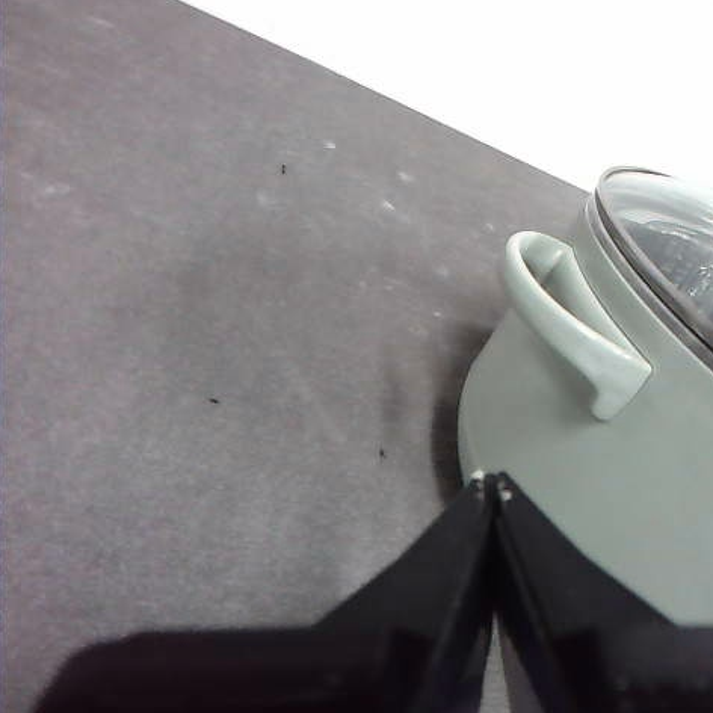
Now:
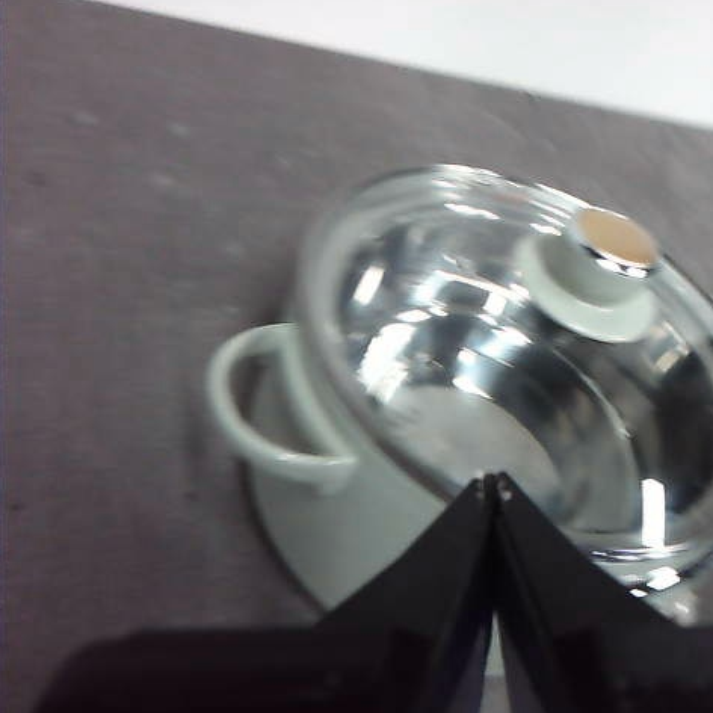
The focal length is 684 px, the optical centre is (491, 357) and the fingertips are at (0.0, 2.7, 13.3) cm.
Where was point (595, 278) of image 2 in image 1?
out of view
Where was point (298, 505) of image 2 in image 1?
[551, 434]
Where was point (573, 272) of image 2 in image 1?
out of view
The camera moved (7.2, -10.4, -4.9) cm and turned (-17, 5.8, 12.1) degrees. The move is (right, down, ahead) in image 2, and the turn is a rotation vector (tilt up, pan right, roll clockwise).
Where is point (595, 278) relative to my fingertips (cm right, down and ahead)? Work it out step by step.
In image 1: out of view, so can't triangulate
Depth by eye ~ 28.2 cm
Right of the camera = (x - centre x) * depth / focal length = (595 - 491) * 28.2 / 684 = 4.3 cm
Down from the camera = (y - centre y) * depth / focal length = (278 - 357) * 28.2 / 684 = -3.3 cm
From the fingertips = (right, down, depth) - fingertips = (4.3, -3.3, 28.2) - (0.0, 2.7, 13.3) = (4.3, -6.0, 14.9) cm
Is that point where the fingertips would close? no
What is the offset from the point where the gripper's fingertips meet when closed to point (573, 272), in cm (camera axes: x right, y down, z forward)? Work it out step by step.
In image 1: out of view, so can't triangulate
Depth by eye ~ 28.8 cm
Right of the camera = (x - centre x) * depth / focal length = (573 - 491) * 28.8 / 684 = 3.5 cm
Down from the camera = (y - centre y) * depth / focal length = (272 - 357) * 28.8 / 684 = -3.6 cm
From the fingertips = (right, down, depth) - fingertips = (3.5, -3.6, 28.8) - (0.0, 2.7, 13.3) = (3.5, -6.3, 15.5) cm
Is that point where the fingertips would close? no
